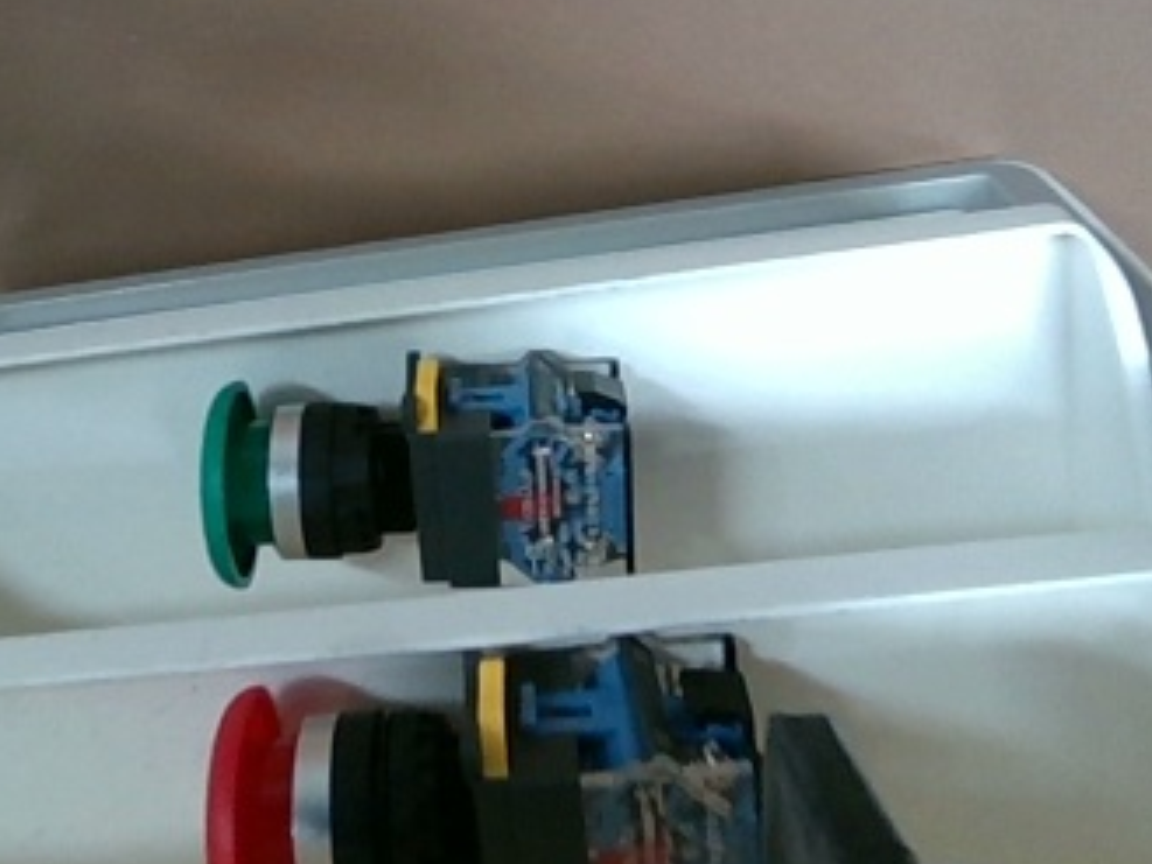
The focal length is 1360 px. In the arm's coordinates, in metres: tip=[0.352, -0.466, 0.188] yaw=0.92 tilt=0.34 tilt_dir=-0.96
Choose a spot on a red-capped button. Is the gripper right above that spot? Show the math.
Red-capped button: at (446, 806)
Going straight down, the gripper lands at: (441, 418)
Offset right in the picture: about 0.007 m
Offset up in the picture: about -0.021 m
Picture right, in the arm's axes = (cos(yaw), sin(yaw)) = (cos(0.92), sin(0.92)) = (0.606, 0.796)
Picture up, in the arm's axes = (-sin(yaw), cos(yaw)) = (-0.796, 0.606)
Move = offset right * picture right + offset up * picture up = 0.007 * (0.606, 0.796) + (-0.021) * (-0.796, 0.606) = (0.021, -0.007) m
Target = tip + move = (0.352, -0.466) + (0.021, -0.007) = (0.373, -0.473) m
Length of the move = sqrt(0.021^2 + (-0.007)^2) = 0.022 m
Lined up (within 0.02 m)? 0.022 >= 0.02, so no
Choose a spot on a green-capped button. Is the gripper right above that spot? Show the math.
Green-capped button: at (393, 473)
Going straight down, the gripper lands at: (441, 418)
Offset right in the picture: about -0.010 m
Offset up in the picture: about -0.012 m
Picture right, in the arm's axes = (cos(yaw), sin(yaw)) = (cos(0.92), sin(0.92)) = (0.606, 0.796)
Picture up, in the arm's axes = (-sin(yaw), cos(yaw)) = (-0.796, 0.606)
Move = offset right * picture right + offset up * picture up = -0.010 * (0.606, 0.796) + (-0.012) * (-0.796, 0.606) = (0.003, -0.015) m
Target = tip + move = (0.352, -0.466) + (0.003, -0.015) = (0.355, -0.481) m
Length of the move = sqrt(0.003^2 + (-0.015)^2) = 0.015 m
Lined up (within 0.02 m)? 0.015 < 0.02, so yes
